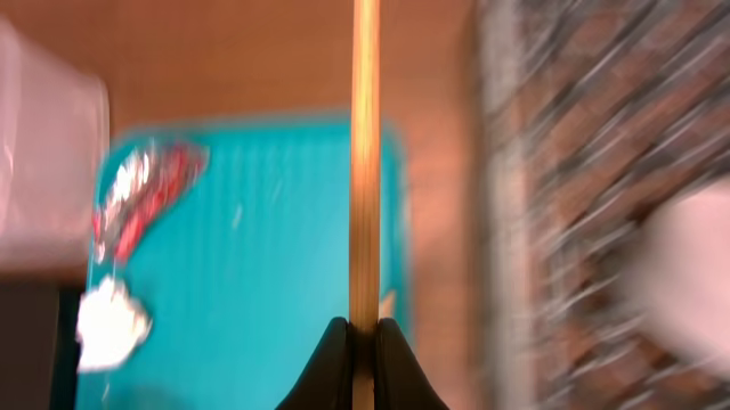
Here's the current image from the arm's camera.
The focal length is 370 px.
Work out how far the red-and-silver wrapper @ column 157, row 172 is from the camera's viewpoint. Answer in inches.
About 12.4 inches.
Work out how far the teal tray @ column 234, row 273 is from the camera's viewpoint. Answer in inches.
About 13.3 inches.
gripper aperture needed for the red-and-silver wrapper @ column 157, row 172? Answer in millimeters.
About 49 millimeters.
